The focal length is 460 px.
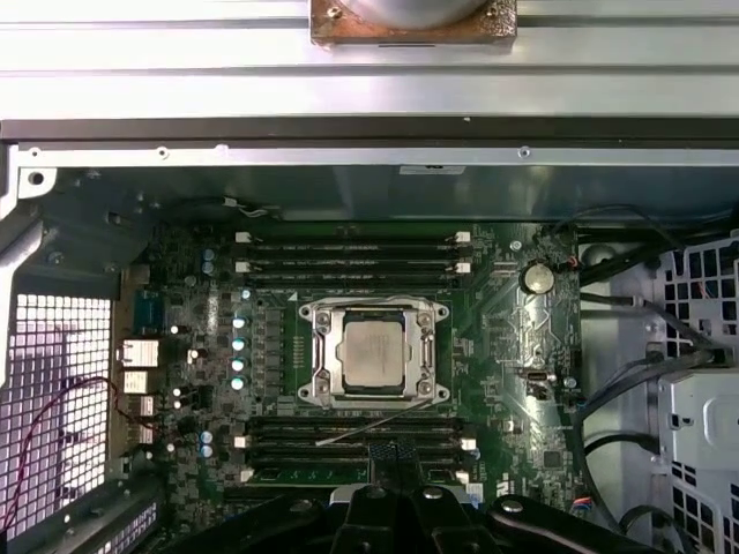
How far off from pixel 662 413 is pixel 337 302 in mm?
199

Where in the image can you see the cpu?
(373, 353)

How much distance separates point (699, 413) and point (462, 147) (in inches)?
7.33

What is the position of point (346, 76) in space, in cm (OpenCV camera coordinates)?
(-1.6, -15.8, 35.2)

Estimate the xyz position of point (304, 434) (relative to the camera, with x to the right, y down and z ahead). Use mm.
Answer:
(-42, 103, 308)

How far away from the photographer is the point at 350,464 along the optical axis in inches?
12.04

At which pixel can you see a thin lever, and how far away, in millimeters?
(375, 425), 309 millimeters

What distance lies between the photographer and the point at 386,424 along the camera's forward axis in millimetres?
309

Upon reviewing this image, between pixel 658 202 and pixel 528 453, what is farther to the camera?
pixel 528 453

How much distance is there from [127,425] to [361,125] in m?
0.25

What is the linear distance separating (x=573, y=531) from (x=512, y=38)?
0.35 m

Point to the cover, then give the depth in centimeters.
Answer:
(430, 353), 30.9 centimeters

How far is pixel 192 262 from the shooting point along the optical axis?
0.32 m

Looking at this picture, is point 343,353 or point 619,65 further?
point 619,65

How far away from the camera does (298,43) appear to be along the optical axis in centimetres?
35.3

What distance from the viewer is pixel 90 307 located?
0.26 meters

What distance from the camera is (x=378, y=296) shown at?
1.035 feet

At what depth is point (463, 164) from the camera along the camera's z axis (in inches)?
6.77

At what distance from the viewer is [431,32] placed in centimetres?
34.4

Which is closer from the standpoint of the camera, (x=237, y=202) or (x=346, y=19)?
(x=237, y=202)
